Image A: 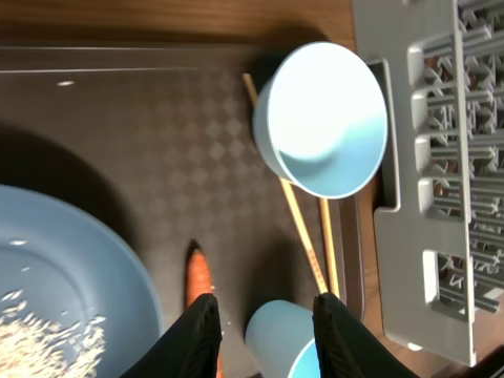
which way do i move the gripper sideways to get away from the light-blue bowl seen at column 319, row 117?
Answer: Left.
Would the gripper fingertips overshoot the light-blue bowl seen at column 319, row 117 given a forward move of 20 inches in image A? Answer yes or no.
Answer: Yes.
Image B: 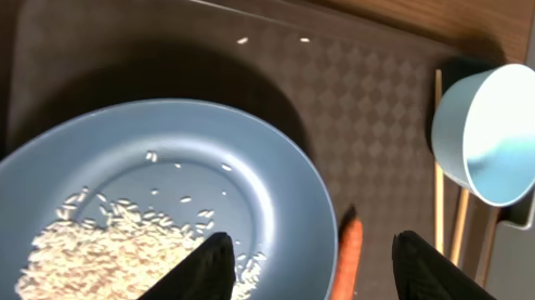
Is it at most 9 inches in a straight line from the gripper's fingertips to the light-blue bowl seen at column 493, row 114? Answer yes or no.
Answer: No.
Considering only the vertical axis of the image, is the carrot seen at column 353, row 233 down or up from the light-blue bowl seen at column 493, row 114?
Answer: Down.
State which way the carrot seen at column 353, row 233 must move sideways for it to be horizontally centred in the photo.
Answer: Left.
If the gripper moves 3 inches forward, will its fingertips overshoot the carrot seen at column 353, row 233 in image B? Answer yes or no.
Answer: No.
